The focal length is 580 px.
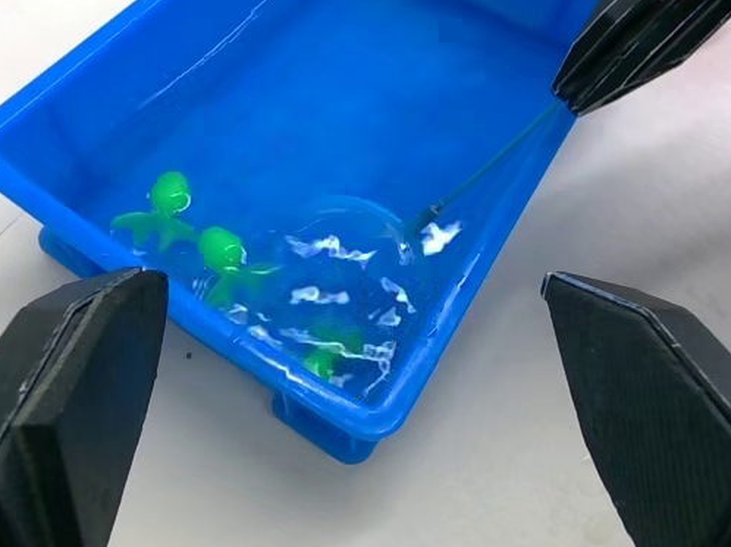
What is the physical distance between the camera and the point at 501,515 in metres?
0.229

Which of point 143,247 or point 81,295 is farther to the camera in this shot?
point 143,247

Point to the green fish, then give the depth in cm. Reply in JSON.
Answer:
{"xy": [220, 251], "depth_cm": 24.3}

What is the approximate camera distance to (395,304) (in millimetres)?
246

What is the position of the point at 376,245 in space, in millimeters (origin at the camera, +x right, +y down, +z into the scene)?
(5, -13, 259)

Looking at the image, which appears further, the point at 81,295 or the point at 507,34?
the point at 507,34

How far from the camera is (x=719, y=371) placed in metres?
0.066

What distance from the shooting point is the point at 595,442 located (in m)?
0.085

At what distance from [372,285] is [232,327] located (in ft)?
0.260

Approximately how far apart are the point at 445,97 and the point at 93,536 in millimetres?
281

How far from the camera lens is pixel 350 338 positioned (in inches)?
9.37

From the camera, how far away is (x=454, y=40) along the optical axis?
32.4 cm

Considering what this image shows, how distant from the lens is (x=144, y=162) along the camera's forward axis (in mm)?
266

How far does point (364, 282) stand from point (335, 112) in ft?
0.326

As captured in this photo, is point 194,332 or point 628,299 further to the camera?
point 194,332

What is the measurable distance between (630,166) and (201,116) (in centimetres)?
23.2

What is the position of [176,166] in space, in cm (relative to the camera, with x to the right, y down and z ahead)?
(-8.9, -5.1, 26.7)

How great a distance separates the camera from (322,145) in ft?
0.931

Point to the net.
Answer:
(361, 226)
